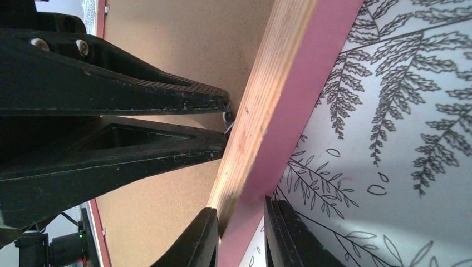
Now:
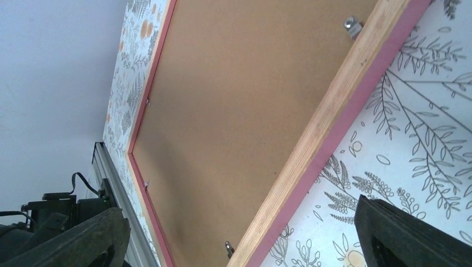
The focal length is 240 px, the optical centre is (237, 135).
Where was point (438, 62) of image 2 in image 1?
[328, 200]
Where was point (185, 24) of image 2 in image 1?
hidden
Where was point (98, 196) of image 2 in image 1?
[76, 229]
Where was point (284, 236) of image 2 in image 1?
out of view
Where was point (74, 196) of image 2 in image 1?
[46, 235]
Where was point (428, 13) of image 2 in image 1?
[314, 119]
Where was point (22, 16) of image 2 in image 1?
out of view
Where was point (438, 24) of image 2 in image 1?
[325, 142]
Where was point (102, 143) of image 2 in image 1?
hidden
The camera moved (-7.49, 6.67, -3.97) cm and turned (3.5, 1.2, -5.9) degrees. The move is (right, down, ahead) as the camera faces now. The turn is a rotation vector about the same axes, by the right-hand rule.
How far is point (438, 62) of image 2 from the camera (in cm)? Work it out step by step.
Match in image 1: (328, 200)
Lens distortion: small
Without the rotation = (328, 200) rotated by (-3.5, -1.2, 5.9) degrees = (316, 224)
Parallax in y = 224 - 62 = 162 px
Pixels from centre = 224 - 135 = 89 px
Depth = (focal length * move down - pixels from centre * move ahead) / parallax = (240 * 6.67 - 89 * (-3.97)) / 162 = (1600.8 - (-353.33)) / 162 = 1954.13 / 162 = 12.1 cm
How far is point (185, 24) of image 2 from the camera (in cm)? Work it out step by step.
Match in image 1: hidden, so can't triangulate
Depth ~ 32.4 cm
